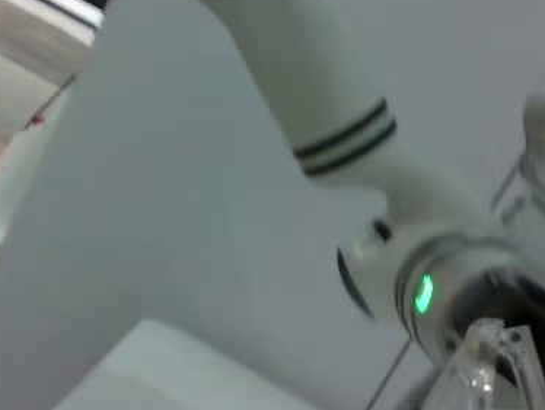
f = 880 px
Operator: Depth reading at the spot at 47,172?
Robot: I'd say 83.5 cm.
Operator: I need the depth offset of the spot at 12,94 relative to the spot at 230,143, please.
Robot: Just about 357.1 cm.
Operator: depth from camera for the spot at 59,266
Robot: I'd say 84.4 cm.
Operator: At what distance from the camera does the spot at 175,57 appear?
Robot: About 79.8 cm.
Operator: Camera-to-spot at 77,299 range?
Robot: Somewhere near 84.6 cm.
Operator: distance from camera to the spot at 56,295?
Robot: 84.9 cm, roughly.
